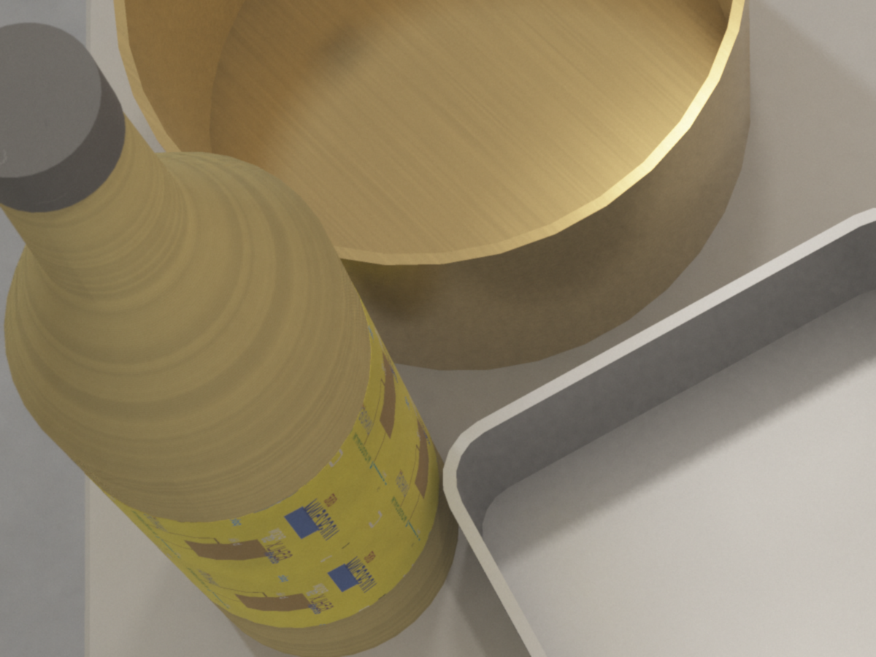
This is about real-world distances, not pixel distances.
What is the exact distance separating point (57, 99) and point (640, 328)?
31.7 cm

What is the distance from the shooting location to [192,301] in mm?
529

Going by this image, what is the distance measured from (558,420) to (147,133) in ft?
0.56

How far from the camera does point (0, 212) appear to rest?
1.80m

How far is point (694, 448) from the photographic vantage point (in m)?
0.74

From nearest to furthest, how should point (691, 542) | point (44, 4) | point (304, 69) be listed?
point (691, 542) < point (304, 69) < point (44, 4)

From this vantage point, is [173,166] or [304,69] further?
[304,69]

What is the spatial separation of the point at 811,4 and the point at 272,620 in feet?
0.81

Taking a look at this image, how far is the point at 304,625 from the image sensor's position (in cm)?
69.7

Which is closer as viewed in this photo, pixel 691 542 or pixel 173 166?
pixel 173 166

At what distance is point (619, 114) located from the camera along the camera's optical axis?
773 millimetres

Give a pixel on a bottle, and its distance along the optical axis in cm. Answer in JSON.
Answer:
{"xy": [212, 366], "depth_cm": 54.2}

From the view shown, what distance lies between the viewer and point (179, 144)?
0.72 metres

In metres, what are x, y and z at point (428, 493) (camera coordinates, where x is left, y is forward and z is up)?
(0.002, 0.690, -0.043)

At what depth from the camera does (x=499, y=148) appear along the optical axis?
0.78m

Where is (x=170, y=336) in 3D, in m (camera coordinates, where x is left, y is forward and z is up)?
(0.054, 0.531, -0.002)

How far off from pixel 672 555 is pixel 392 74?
0.17 meters

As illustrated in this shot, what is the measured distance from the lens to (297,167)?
782 millimetres
